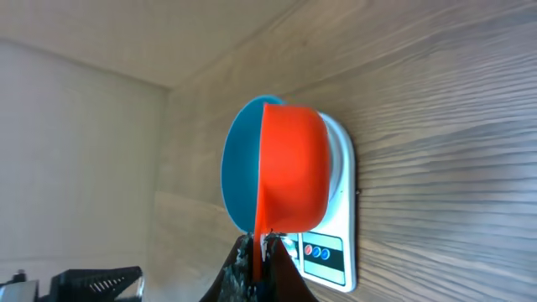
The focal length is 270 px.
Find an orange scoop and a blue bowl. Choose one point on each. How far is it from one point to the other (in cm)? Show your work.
Orange scoop: pixel (299, 215), depth ≈ 10.3 cm
Blue bowl: pixel (239, 169), depth ≈ 40.2 cm
Difference in the image plane ≈ 5.2 cm
Depth difference = 40.2 - 10.3 = 29.9 cm
Total distance = √(difference in the image plane² + depth difference²) = √(5.2² + 29.9²) = 30.3 cm
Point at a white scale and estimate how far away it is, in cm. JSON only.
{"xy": [321, 248], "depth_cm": 33.4}
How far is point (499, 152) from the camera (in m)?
0.227
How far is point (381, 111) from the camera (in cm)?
31.8
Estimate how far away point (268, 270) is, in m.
0.073
